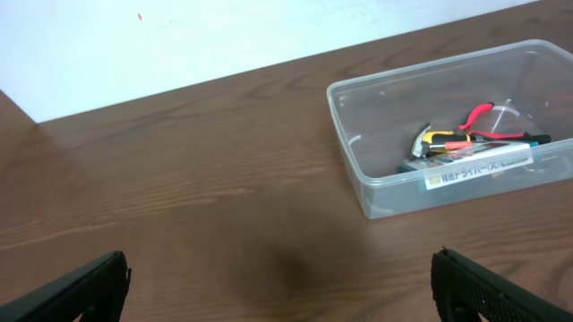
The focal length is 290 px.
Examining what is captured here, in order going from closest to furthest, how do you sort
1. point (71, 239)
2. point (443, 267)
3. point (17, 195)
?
point (443, 267)
point (71, 239)
point (17, 195)

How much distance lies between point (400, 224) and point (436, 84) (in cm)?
21.8

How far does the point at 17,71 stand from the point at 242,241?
627 millimetres

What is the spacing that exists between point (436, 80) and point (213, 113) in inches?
15.93

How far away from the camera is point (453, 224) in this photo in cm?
35.2

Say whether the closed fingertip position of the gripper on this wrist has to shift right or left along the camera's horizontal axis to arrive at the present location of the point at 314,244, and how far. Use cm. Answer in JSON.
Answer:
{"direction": "right", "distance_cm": 3.4}

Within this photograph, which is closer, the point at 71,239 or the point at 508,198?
the point at 508,198

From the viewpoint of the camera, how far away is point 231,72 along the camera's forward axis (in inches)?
26.10

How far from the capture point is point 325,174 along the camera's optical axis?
437mm

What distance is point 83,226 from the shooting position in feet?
1.484

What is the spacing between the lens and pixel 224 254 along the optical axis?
38.0 cm

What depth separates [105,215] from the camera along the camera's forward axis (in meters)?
0.460

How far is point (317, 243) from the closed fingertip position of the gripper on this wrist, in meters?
0.283

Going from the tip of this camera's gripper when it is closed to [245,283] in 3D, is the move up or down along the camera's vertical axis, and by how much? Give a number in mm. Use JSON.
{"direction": "down", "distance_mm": 114}

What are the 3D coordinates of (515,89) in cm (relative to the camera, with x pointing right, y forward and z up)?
(34.8, 44.2, 11.0)

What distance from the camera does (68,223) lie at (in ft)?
1.516

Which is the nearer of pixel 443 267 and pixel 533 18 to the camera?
pixel 443 267

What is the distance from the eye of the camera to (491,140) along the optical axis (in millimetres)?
392

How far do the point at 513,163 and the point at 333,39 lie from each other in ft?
1.468

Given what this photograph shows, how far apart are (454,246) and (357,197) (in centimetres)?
12.5

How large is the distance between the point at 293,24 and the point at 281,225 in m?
0.425

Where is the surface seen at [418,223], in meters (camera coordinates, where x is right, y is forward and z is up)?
(0.162, 0.361, -0.077)

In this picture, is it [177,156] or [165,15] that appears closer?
[177,156]

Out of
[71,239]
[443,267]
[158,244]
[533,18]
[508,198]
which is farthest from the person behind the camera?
[533,18]

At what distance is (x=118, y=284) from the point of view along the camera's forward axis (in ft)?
0.276

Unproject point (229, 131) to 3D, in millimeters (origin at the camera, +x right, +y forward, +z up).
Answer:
(-110, 542, 55)

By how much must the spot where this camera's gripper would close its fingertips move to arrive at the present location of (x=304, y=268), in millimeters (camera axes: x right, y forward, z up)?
(20, 254, -95)
